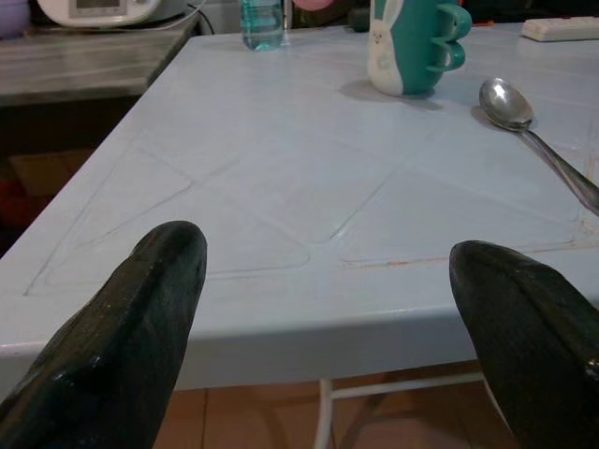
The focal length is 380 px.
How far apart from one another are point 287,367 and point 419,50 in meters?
0.302

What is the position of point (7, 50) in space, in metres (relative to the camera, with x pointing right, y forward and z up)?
(-0.566, 0.713, 0.326)

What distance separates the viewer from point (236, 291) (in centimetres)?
17.0

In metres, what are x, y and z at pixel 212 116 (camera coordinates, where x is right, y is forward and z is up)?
(-0.089, 0.365, 0.103)

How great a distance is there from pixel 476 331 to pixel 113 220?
0.203 m

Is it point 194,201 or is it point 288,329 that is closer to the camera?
point 288,329

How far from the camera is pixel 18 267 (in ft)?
0.615

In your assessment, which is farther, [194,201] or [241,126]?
[241,126]

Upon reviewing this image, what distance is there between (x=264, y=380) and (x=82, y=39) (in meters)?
0.862

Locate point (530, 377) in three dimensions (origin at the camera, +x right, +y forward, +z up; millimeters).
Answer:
(41, 69, -28)

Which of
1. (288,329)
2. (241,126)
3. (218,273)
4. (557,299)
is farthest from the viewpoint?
(241,126)

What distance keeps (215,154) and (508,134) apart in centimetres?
23.0

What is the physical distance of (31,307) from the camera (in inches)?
6.51

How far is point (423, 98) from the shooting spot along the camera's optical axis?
1.232ft

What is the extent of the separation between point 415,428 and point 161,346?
0.894 metres

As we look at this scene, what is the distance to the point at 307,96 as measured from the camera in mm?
395

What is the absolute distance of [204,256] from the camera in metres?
0.104

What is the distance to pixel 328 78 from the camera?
17.70 inches

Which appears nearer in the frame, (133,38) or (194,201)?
(194,201)

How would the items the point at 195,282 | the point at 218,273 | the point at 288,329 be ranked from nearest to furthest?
the point at 195,282 → the point at 288,329 → the point at 218,273

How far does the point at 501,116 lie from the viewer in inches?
12.24

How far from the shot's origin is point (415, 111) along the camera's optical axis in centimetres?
34.8

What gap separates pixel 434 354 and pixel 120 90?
18.98 inches
